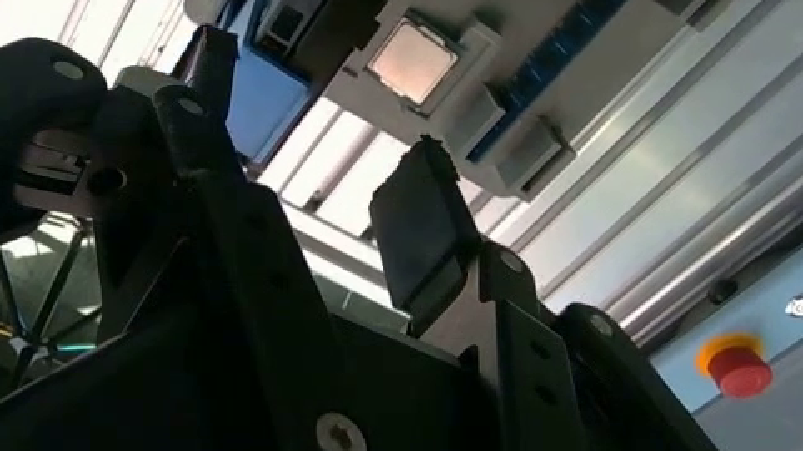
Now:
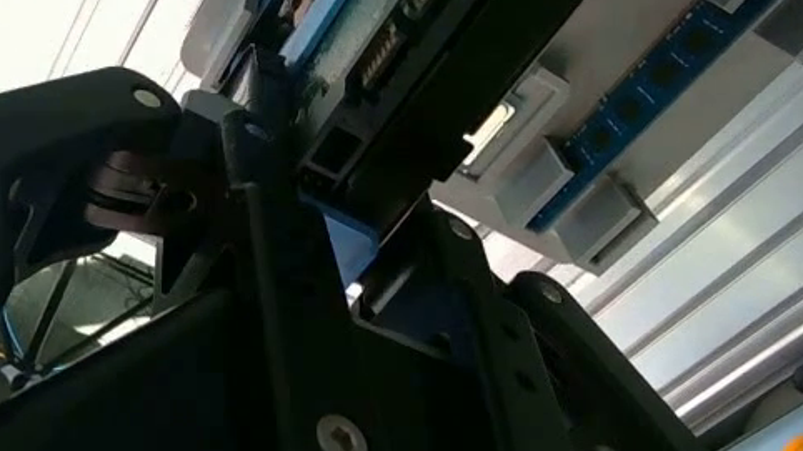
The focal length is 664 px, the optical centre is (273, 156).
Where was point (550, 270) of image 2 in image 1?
[493, 201]
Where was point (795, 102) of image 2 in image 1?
[693, 54]
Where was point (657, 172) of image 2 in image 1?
[581, 119]
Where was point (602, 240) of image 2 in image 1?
[530, 171]
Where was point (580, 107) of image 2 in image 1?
[513, 60]
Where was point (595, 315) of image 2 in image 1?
[534, 242]
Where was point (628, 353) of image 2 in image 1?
[565, 277]
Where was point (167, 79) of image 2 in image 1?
[165, 30]
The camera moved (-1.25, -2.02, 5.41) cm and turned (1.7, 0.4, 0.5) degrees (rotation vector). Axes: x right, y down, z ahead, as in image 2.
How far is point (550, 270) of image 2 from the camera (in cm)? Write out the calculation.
In image 1: (493, 201)
Lens distortion: small
Without the rotation = (493, 201) rotated by (-1.7, -0.4, -0.5) degrees = (489, 219)
Disparity in x = 489 - 550 = -61 px
Pixels from centre = 489 - 273 = 216 px
Depth = (focal length * move right - pixels from centre * move ahead) / disparity = (664 * (-1.25) - 216 * 5.41) / (-61) = (-830 - 1168.56) / (-61) = -1998.56 / (-61) = 32.8 cm
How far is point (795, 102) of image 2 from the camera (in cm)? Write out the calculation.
In image 1: (693, 54)
Lens distortion: too large to triangulate
Depth ≈ 27.1 cm
